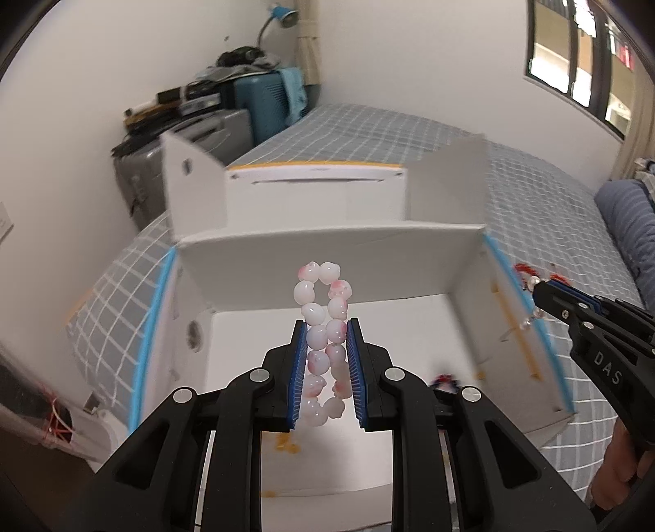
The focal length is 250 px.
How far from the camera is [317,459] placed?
19.2 cm

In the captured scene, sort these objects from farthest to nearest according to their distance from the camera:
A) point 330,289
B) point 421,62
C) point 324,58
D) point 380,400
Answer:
point 324,58
point 421,62
point 330,289
point 380,400

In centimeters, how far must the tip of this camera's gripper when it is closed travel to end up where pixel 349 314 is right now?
18.0

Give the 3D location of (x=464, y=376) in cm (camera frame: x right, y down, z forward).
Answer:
(16.6, 12.9, 24.8)

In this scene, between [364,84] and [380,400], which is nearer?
[380,400]

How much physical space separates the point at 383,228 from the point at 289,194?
0.829ft

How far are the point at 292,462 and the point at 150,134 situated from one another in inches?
32.05

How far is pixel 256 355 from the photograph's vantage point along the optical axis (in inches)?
10.50

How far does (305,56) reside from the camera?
813mm

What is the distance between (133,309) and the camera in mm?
284

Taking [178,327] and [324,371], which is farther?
[178,327]

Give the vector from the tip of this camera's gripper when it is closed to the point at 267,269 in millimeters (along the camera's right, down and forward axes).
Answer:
(-60, -35, 124)

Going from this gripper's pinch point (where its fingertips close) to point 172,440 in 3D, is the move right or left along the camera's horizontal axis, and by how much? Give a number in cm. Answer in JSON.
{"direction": "left", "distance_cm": 3.9}

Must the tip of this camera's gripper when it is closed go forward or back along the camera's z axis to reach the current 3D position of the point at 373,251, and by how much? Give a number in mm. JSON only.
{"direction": "forward", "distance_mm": 124}

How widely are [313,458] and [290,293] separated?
184 millimetres

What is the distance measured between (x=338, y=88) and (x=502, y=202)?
936 millimetres

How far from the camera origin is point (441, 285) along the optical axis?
1.039ft

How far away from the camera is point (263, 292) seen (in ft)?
0.921

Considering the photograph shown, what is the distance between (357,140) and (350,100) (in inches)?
16.78

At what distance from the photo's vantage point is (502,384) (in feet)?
0.687

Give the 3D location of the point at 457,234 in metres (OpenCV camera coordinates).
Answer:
(0.145, -0.038, 0.249)

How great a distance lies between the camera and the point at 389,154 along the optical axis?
2.440ft

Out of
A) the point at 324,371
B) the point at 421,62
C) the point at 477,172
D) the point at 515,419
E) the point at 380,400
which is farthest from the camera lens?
the point at 421,62

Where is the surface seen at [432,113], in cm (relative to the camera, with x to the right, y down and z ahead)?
(49.5, -72.5, 93.3)

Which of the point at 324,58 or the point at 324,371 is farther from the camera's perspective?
the point at 324,58

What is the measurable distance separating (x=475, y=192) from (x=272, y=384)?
1.002 ft

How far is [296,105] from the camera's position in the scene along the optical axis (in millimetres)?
900
